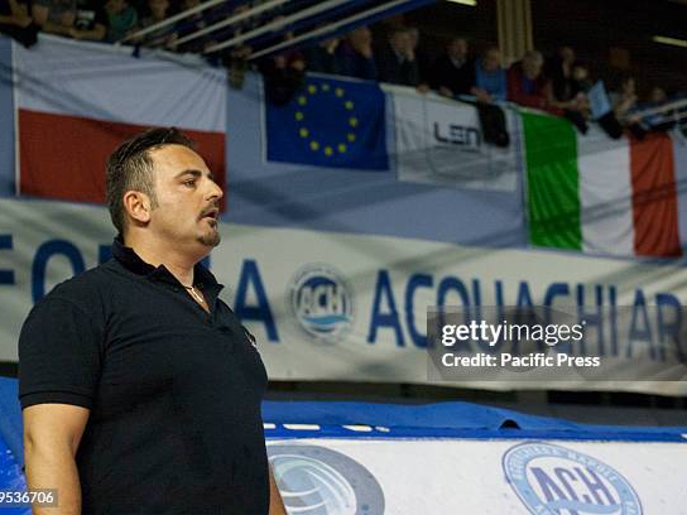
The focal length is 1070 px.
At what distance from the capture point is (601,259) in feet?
33.4

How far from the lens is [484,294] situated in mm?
9258

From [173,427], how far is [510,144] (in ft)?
26.2

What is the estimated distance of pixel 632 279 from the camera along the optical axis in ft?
34.0

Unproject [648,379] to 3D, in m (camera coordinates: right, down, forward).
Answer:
(2.84, 1.13, 9.93)

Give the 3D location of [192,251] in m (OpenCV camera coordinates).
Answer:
(-0.32, -0.01, 2.27)

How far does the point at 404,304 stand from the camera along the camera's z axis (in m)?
8.85

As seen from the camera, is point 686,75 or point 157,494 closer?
point 157,494

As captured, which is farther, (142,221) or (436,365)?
(436,365)

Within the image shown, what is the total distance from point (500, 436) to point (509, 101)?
6502mm

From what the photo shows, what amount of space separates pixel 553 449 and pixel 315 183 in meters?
4.54

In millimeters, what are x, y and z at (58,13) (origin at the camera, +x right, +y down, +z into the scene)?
(-2083, -1788, 7871)

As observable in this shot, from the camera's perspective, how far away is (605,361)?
978cm

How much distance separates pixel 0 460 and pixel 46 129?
173 inches

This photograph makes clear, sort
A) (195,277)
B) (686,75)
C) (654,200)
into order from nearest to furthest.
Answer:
1. (195,277)
2. (654,200)
3. (686,75)

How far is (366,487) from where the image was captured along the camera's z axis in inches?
150

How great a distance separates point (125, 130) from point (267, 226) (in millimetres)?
1294

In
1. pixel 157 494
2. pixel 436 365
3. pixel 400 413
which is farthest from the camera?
pixel 436 365

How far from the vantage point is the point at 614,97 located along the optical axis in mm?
11783

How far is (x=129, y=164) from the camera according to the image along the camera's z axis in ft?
7.49

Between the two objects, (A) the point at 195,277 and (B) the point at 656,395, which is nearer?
(A) the point at 195,277

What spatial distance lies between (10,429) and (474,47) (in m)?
9.74

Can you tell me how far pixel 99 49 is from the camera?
25.4ft
